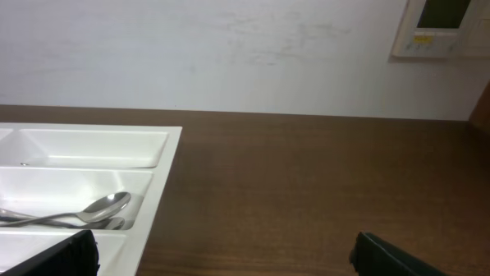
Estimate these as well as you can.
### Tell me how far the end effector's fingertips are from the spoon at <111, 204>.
Looks like 283 millimeters.

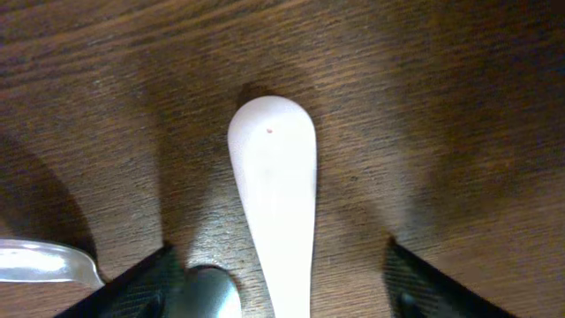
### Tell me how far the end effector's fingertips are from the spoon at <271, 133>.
Looks like 46 millimeters.

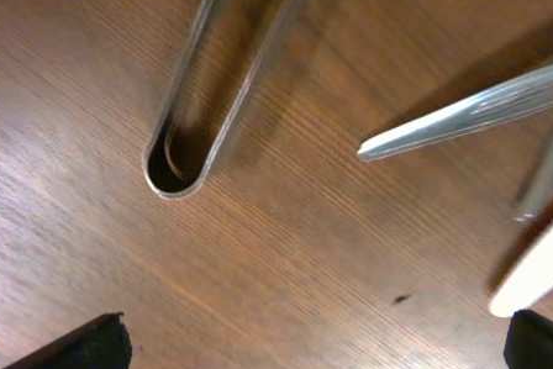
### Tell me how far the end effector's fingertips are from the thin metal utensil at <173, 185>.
Looks like 90 millimeters.

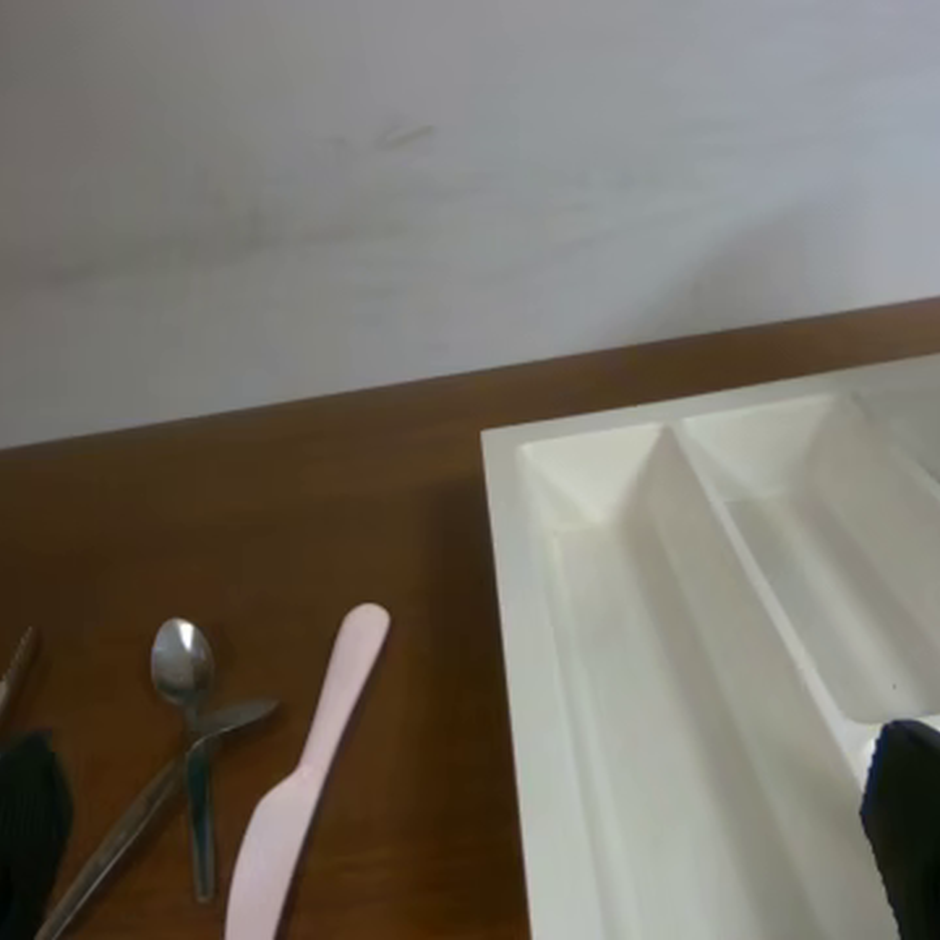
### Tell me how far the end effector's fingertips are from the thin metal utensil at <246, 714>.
Looks like 280 millimeters.

